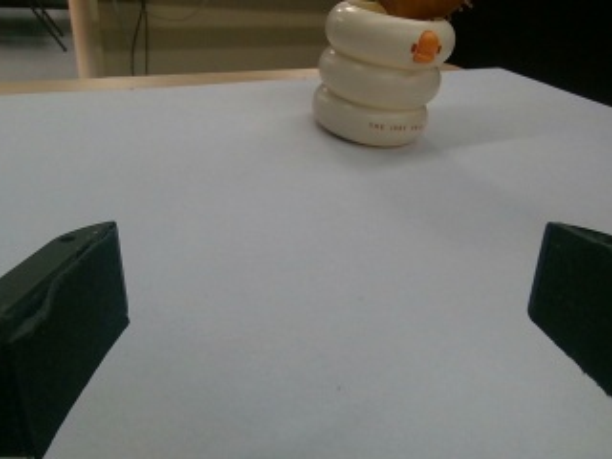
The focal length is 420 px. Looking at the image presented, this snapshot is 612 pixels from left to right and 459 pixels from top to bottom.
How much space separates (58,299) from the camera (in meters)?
0.066

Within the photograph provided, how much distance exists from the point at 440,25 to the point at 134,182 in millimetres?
249

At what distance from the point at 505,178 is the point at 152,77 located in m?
0.383

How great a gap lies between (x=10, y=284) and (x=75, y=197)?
19.6 centimetres

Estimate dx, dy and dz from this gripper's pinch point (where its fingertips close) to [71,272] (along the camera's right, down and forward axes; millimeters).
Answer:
(-44, 6, -42)

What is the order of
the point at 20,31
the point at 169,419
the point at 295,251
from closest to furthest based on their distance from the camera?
1. the point at 169,419
2. the point at 295,251
3. the point at 20,31

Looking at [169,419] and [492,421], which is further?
[492,421]

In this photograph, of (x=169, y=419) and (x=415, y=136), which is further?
(x=415, y=136)

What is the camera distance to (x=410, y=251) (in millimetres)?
244

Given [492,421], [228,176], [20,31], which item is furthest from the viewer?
[20,31]

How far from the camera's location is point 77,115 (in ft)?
1.066

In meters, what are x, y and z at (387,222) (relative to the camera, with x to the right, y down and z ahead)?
(0.051, -0.004, 0.266)

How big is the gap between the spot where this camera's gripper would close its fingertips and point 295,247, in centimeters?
12.0

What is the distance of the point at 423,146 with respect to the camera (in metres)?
0.378

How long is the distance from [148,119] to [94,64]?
4.398 feet

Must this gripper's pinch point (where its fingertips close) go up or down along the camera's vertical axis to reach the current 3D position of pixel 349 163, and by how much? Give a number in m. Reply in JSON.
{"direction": "up", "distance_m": 0.053}

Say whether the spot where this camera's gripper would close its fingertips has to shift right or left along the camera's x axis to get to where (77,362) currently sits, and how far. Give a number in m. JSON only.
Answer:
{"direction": "left", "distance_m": 0.044}

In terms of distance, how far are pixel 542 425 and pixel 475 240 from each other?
0.123 metres

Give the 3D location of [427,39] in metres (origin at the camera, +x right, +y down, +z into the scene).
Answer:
(0.087, -0.137, 0.302)

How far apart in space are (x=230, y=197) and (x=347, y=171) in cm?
9.9

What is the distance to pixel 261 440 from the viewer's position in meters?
0.142

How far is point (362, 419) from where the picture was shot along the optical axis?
0.155 m

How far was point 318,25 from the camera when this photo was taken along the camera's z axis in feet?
5.551

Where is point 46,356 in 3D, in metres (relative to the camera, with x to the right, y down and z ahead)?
(-0.041, 0.020, 0.063)

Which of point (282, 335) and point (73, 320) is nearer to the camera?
point (73, 320)

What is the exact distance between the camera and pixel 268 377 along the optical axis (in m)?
0.162

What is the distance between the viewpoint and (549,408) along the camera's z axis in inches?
6.77
